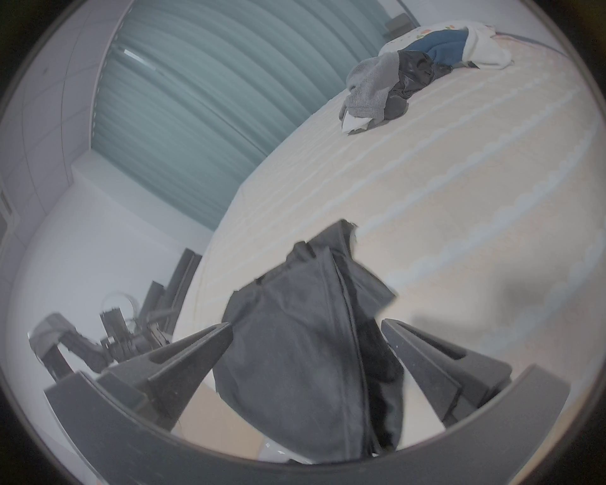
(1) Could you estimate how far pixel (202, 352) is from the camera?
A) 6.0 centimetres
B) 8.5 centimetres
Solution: A
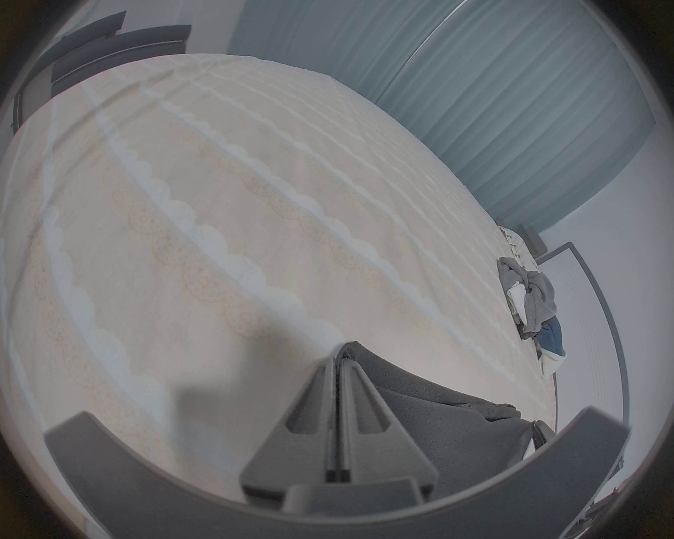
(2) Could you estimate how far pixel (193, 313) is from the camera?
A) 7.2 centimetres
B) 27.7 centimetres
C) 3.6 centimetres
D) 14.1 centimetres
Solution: A
